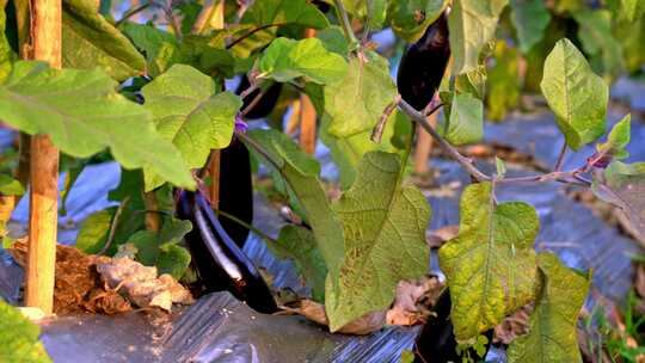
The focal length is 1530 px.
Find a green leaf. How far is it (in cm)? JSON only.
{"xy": [378, 240], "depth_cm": 177.3}
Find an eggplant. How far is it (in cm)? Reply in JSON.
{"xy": [221, 256], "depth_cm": 189.7}
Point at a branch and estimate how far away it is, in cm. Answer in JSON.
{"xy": [443, 142], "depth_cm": 174.0}
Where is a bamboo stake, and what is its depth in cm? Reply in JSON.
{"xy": [307, 115], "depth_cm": 244.1}
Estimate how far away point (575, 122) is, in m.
1.74
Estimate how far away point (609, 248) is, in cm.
284.2
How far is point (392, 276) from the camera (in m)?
1.77
